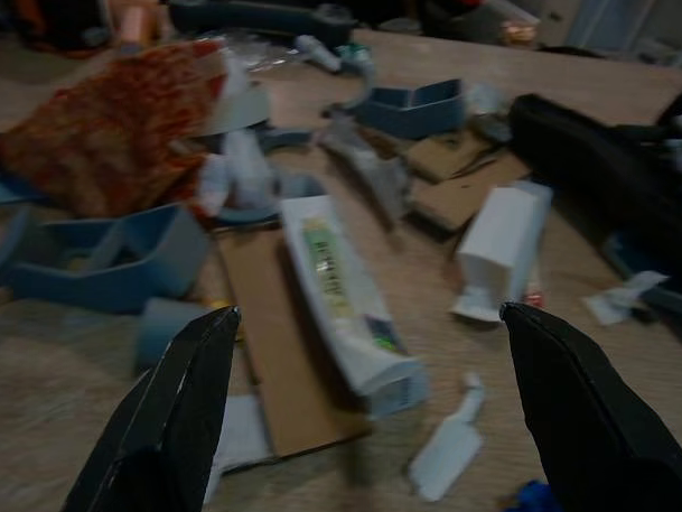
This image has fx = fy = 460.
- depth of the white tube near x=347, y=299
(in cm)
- Roughly 20.6 centimeters.
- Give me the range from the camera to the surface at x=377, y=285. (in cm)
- Roughly 24.0 centimeters.
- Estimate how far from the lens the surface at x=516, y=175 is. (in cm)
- Roughly 31.5 centimeters.
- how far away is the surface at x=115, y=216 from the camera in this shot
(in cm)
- Roughly 24.7 centimeters.
